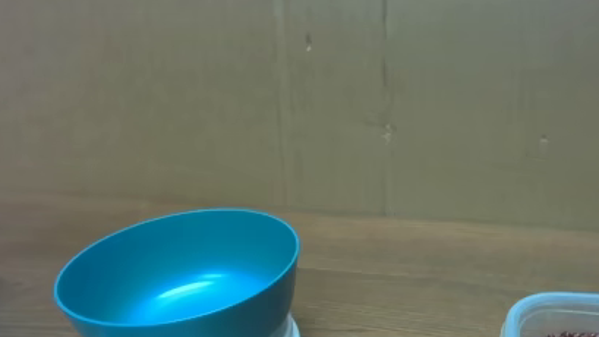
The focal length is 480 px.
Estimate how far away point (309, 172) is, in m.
0.66
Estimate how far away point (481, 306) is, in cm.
44.9
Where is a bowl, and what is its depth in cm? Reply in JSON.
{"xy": [175, 292], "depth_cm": 40.6}
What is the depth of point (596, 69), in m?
0.52
